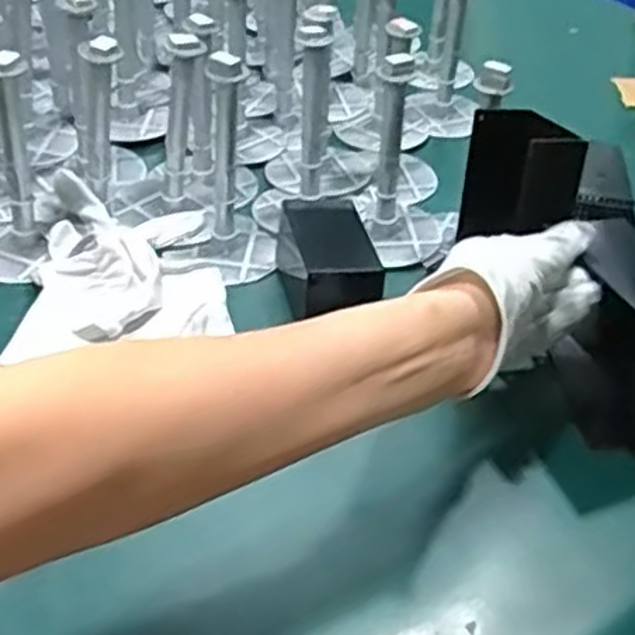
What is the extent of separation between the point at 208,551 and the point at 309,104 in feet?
1.200

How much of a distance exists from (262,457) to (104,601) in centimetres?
14.5

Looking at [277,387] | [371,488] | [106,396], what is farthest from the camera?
[371,488]

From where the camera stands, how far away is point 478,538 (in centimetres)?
49.9

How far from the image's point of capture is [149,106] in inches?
34.26

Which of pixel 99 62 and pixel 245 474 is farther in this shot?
pixel 99 62

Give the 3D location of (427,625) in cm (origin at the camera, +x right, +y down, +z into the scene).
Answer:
(5.7, 15.9, 46.0)

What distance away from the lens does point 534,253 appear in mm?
481

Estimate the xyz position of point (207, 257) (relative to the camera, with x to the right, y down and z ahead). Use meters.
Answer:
(-0.085, -0.046, 0.678)

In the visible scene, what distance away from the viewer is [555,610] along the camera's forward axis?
47.2 centimetres

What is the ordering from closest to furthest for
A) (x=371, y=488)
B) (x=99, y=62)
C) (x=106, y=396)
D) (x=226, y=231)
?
(x=106, y=396) → (x=371, y=488) → (x=99, y=62) → (x=226, y=231)

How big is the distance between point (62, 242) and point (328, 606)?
34.9 cm

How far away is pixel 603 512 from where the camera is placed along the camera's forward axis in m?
0.517

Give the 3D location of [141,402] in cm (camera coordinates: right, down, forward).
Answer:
(-6.5, 3.1, 33.0)

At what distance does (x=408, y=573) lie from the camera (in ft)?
1.578

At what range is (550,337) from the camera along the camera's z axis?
0.500 meters

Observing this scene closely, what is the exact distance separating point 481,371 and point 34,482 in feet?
0.715

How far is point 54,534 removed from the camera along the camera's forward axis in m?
0.322

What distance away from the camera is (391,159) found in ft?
2.249

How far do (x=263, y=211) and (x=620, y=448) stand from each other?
0.347m

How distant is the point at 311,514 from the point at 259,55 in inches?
23.29

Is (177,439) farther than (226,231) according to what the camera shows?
No

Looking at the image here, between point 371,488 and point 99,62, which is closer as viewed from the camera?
point 371,488
